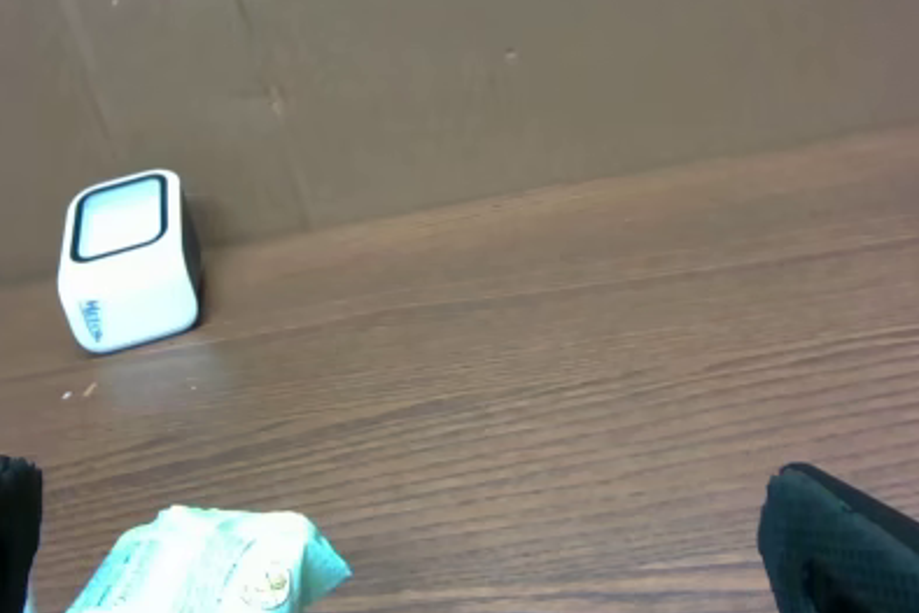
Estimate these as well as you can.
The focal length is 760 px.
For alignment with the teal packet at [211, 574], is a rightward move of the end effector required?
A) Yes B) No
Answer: B) No
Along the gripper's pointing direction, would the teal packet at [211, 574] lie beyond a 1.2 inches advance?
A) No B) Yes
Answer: B) Yes
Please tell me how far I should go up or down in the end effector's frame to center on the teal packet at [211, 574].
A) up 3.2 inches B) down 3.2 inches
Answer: B) down 3.2 inches
